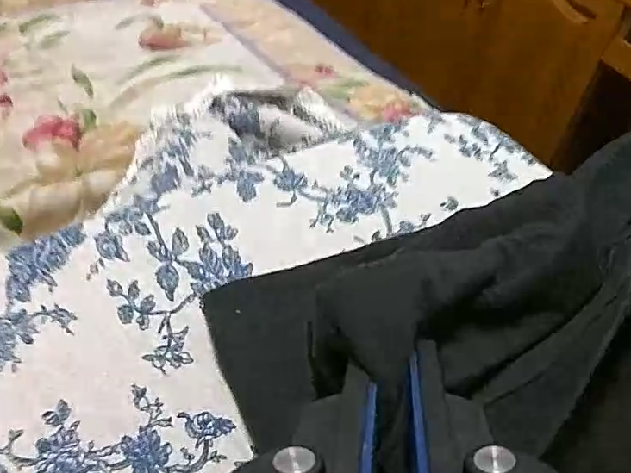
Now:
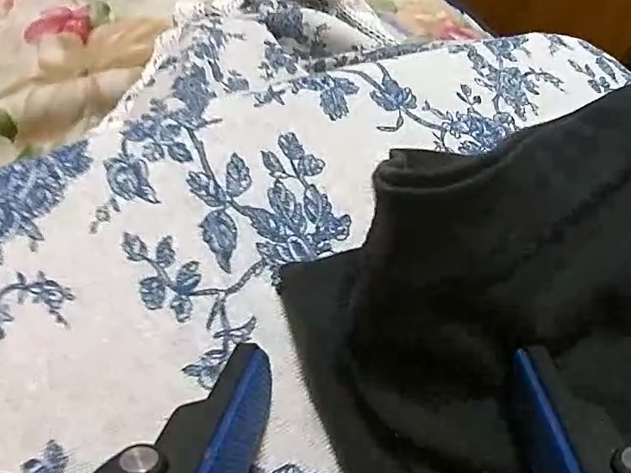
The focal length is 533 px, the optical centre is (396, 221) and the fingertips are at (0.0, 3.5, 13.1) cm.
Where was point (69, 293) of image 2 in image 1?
[74, 315]
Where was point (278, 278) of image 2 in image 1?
[202, 303]
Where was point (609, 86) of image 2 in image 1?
[479, 151]
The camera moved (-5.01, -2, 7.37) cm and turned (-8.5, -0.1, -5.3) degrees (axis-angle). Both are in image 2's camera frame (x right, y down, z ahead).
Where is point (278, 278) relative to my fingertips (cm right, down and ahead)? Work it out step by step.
In image 1: (202, 303)
Lens distortion: too large to triangulate
Estimated depth ~ 14.0 cm
Right of the camera = (x - centre x) * depth / focal length = (278 - 396) * 14.0 / 533 = -3.1 cm
Down from the camera = (y - centre y) * depth / focal length = (278 - 221) * 14.0 / 533 = 1.5 cm
Offset = (right, down, depth) - fingertips = (-3.1, 1.5, 14.0) - (0.0, 3.5, 13.1) = (-3.1, -2.0, 0.9) cm
Between the fingers? maybe
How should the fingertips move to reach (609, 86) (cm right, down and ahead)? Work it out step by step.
In image 1: (479, 151)
Lens distortion: too large to triangulate
Estimated depth ~ 25.4 cm
Right of the camera ~ 11.0 cm
Down from the camera ~ -7.0 cm
Offset = (right, down, depth) - fingertips = (11.0, -7.0, 25.4) - (0.0, 3.5, 13.1) = (11.0, -10.5, 12.3) cm
Between the fingers? no
